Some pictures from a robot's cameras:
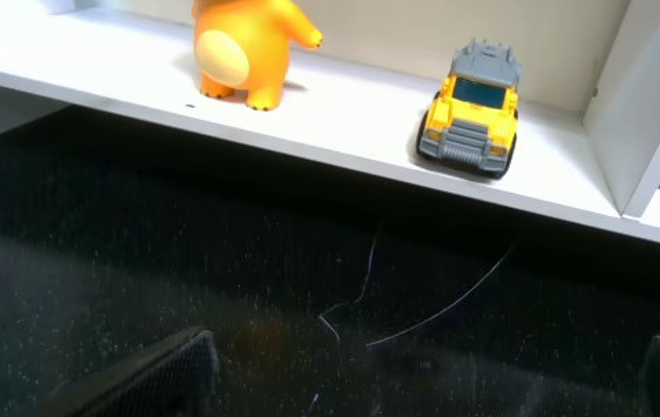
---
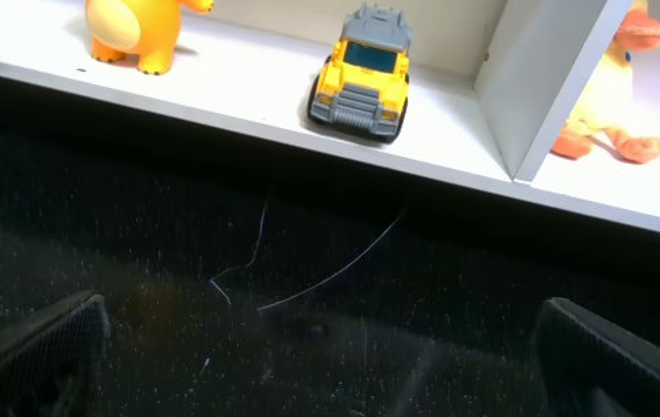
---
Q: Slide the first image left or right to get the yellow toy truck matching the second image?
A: Left
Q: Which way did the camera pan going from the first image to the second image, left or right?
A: Right
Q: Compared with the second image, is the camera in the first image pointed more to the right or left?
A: Left
